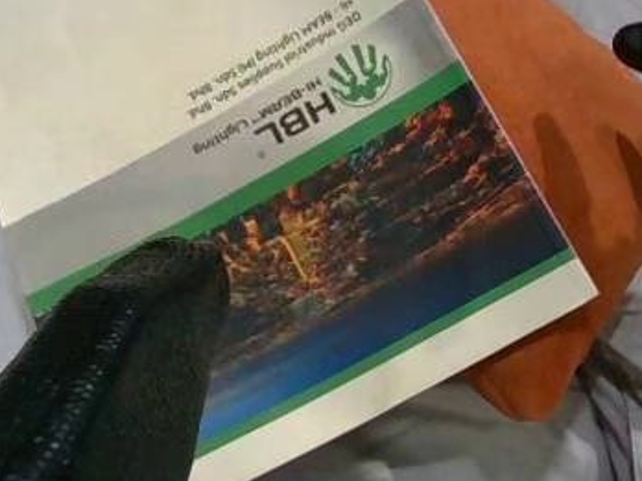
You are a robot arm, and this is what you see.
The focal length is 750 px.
Could you tell me how far apart the point at (401, 434) and the point at (631, 266) really are? (in mm) Answer in JSON.
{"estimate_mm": 132}

What is the distance between the camera and the point at (344, 166)? (in mm) Answer in JSON.
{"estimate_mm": 301}

Tell me the distance between the camera and the point at (117, 140). (in mm) Answer in JSON.
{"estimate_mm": 320}

I want to know how far the point at (449, 52) is from the camera. (in mm) Answer in JSON.
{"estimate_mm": 290}

